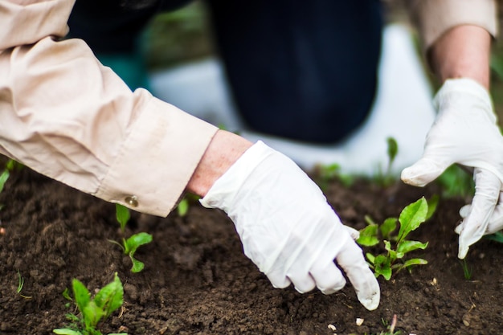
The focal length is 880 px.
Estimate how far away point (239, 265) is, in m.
0.886
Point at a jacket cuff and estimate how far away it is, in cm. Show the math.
Position in the image: (156, 160)
Edges: (124, 205), (190, 115)
Span in pixels = sqrt((190 - 124)**2 + (205 - 115)**2) = 112 px
Actual span ~ 10.0 cm
Depth = focal length * actual span / span in pixels = 880 * 10.0 / 112 = 78.6 cm
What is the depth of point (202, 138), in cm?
79.4
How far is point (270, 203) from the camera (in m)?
0.787
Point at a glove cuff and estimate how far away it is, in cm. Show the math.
Position in the image: (235, 177)
Edges: (208, 207), (265, 145)
Span in pixels = sqrt((265 - 208)**2 + (207 - 145)**2) = 84 px
Actual span ~ 7.6 cm
Depth = focal length * actual span / span in pixels = 880 * 7.6 / 84 = 79.6 cm
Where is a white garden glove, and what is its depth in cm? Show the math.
Position in the image: (289, 226)
Edges: (231, 167), (374, 308)
Span in pixels = sqrt((374 - 231)**2 + (308 - 167)**2) = 201 px
Actual span ~ 18.0 cm
Depth = focal length * actual span / span in pixels = 880 * 18.0 / 201 = 78.8 cm
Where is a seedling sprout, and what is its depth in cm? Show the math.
Position in the image: (397, 240)
Edges: (372, 268), (434, 197)
Span in pixels = sqrt((434 - 372)**2 + (268 - 197)**2) = 94 px
Actual span ~ 9.0 cm
Depth = focal length * actual span / span in pixels = 880 * 9.0 / 94 = 84.3 cm
